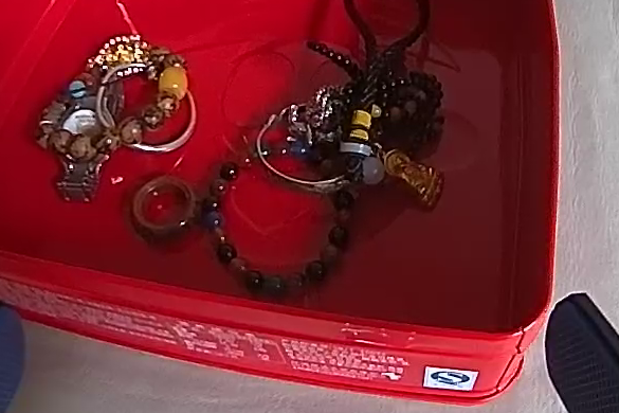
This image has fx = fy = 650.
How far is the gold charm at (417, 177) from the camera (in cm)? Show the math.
Real span: about 2.6 cm
Edge pixels: (388, 151), (439, 197)
Apparent span = sqrt((439 - 388)^2 + (197 - 151)^2) = 69 px
Depth = focal length * real span / apparent span = 650 * 2.6 / 69 = 24.5 cm
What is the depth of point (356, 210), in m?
0.246
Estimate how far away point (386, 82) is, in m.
0.254
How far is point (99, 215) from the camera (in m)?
0.264
